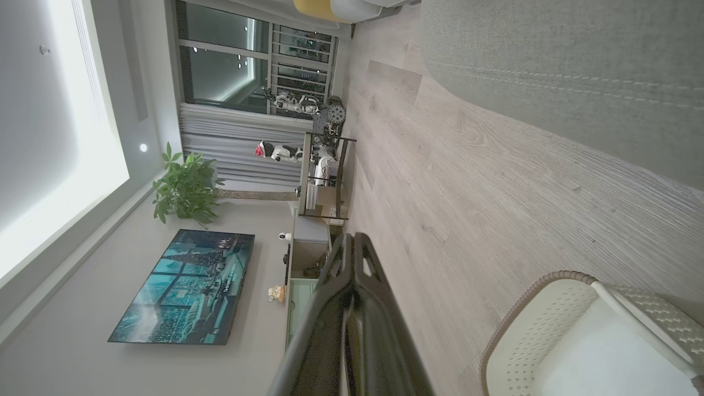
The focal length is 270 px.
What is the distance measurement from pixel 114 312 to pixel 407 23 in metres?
2.834

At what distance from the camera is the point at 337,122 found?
10.806ft

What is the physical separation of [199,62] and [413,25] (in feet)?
11.139

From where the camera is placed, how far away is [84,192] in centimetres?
290.3

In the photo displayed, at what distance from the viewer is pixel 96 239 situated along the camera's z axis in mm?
2653

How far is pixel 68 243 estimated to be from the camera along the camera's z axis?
250.9 cm

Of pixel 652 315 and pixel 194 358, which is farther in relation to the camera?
pixel 194 358

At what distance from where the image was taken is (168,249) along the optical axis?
249.4cm

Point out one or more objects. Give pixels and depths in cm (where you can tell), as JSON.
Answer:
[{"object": "television", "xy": [187, 285], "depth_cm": 221.9}, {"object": "plant", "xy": [187, 190]}]

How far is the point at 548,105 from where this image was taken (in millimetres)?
267

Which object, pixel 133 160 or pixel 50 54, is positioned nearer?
pixel 50 54

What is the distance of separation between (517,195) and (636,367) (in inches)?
14.57

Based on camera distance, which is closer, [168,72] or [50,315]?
[50,315]

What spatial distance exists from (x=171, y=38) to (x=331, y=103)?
2.094 metres

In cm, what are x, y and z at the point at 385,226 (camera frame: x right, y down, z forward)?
(19.1, 15.6, 153.6)

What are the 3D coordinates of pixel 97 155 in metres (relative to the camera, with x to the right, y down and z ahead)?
(-2.891, -0.488, 3.062)

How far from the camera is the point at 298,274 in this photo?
2533 mm

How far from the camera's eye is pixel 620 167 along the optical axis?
0.425 m
